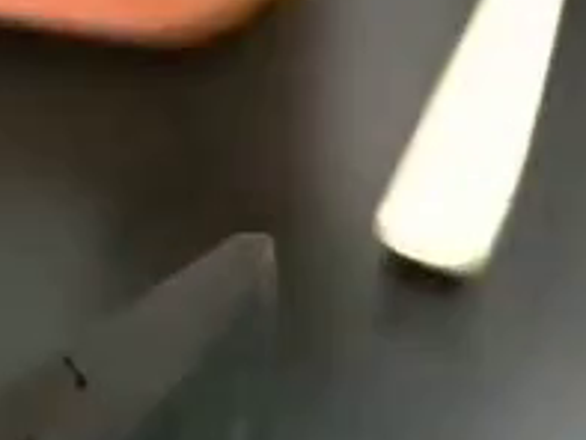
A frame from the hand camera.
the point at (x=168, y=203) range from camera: 7.8 inches
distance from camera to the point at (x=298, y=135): 8.2 inches
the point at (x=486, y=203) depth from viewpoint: 7.4 inches
